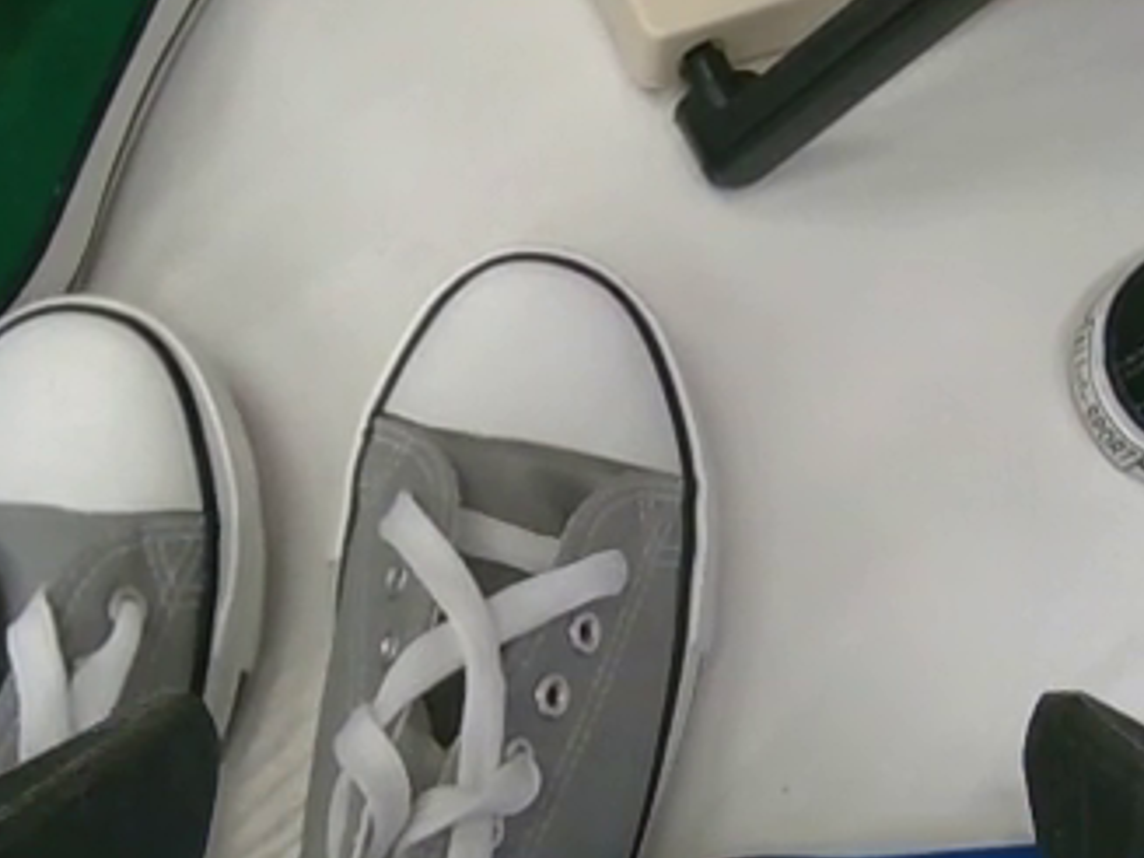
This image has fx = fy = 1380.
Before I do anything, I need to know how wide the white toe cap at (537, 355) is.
5.6 centimetres
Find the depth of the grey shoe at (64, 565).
28.9 centimetres
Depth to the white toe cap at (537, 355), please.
31.5 centimetres
